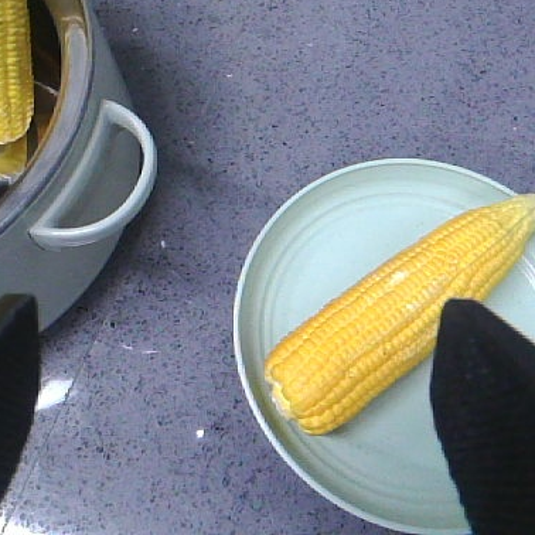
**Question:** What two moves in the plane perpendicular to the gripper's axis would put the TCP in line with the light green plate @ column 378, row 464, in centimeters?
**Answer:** Right 7.0 cm, down 19.7 cm.

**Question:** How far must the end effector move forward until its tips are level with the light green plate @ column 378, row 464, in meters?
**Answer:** Approx. 0.180 m.

